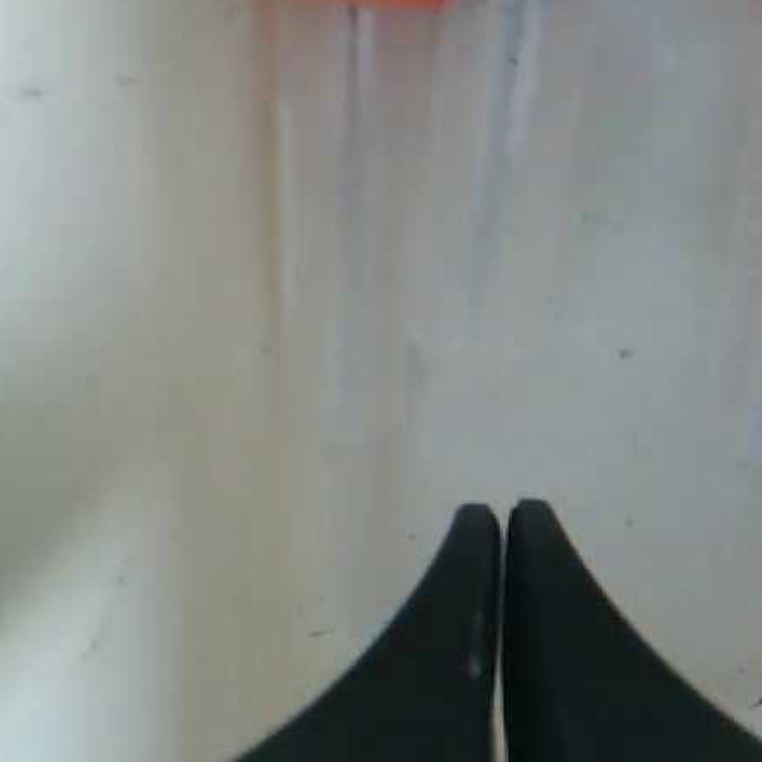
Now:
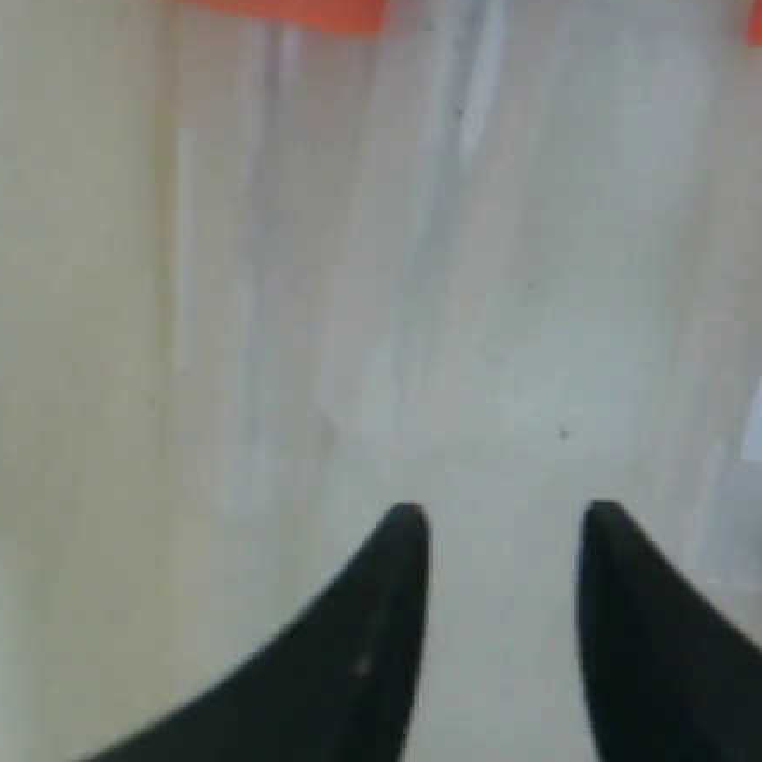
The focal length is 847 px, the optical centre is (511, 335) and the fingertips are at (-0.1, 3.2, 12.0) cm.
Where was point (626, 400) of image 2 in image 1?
[679, 312]
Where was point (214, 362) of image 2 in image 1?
[317, 310]
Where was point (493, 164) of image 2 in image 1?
[545, 117]
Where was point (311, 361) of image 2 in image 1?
[399, 302]
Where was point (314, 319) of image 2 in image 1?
[399, 265]
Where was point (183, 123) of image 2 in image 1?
[283, 100]
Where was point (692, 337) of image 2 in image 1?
[732, 246]
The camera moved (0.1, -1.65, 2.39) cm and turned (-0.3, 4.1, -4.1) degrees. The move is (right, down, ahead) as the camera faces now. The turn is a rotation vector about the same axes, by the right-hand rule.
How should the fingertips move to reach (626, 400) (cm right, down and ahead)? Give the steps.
Match in image 1: (679, 312)
Lens distortion: small
Without the rotation = (679, 312) rotated by (0.3, -4.1, 4.1) degrees = (618, 318)
Disparity in y = 318 − 400 = -82 px
Pixels from centre = 318 − 335 = -17 px
Depth = (focal length × move down − pixels from centre × move ahead) / disparity = (847 × (-1.65) − (-17) × 2.39) / (-82) = (-1397.55 − (-40.63)) / (-82) = -1356.92 / (-82) = 16.5 cm
Right of the camera = (x − centre x) × depth / focal length = (626 − 511) × 16.5 / 847 = 2.2 cm
Down from the camera = (y − centre y) × depth / focal length = (400 − 335) × 16.5 / 847 = 1.3 cm
From the fingertips = (right, down, depth) − fingertips = (2.2, 1.3, 16.5) − (-0.1, 3.2, 12.0) = (2.3, -1.9, 4.5) cm
Between the fingers? no
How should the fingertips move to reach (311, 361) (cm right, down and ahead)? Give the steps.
Match in image 1: (399, 302)
Lens distortion: small
Without the rotation = (399, 302) rotated by (0.3, -4.1, 4.1) degrees = (340, 287)
Disparity in y = 287 − 361 = -74 px
Pixels from centre = 287 − 335 = -48 px
Depth = (focal length × move down − pixels from centre × move ahead) / disparity = (847 × (-1.65) − (-48) × 2.39) / (-74) = (-1397.55 − (-114.72)) / (-74) = -1282.83 / (-74) = 17.3 cm
Right of the camera = (x − centre x) × depth / focal length = (311 − 511) × 17.3 / 847 = -4.1 cm
Down from the camera = (y − centre y) × depth / focal length = (361 − 335) × 17.3 / 847 = 0.5 cm
From the fingertips = (right, down, depth) − fingertips = (-4.1, 0.5, 17.3) − (-0.1, 3.2, 12.0) = (-4.0, -2.7, 5.3) cm
Between the fingers? no
